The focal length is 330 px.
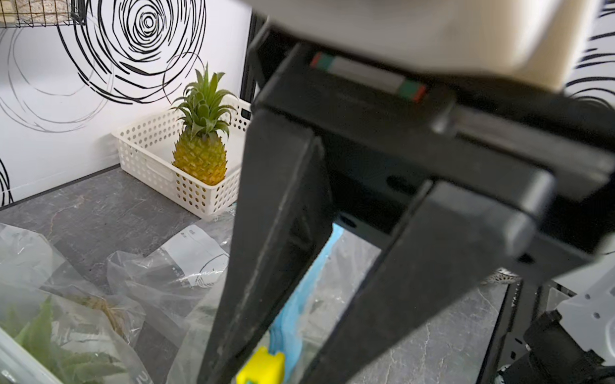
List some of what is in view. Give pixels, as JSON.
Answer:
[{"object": "blue zip track", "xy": [294, 322]}]

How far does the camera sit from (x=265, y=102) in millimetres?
95

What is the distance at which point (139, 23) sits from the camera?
608 mm

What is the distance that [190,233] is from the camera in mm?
479

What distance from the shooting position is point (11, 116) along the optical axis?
469 millimetres

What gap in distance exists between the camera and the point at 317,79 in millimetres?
95

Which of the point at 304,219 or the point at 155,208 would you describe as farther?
the point at 155,208

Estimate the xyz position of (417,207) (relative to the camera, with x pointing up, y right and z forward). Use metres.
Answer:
(-0.004, 0.023, 0.079)

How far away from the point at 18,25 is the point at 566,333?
2.168 ft

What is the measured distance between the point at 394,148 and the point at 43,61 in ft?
2.059

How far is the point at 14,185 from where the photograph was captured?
1.662 ft

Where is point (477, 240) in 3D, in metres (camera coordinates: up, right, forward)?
(-0.010, 0.033, 0.074)

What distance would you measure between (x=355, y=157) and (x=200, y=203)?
0.522m

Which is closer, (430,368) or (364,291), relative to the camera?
(364,291)

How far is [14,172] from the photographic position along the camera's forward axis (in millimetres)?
501

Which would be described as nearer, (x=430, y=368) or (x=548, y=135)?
(x=548, y=135)

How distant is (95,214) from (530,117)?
60.9 centimetres

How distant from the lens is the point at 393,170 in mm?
87
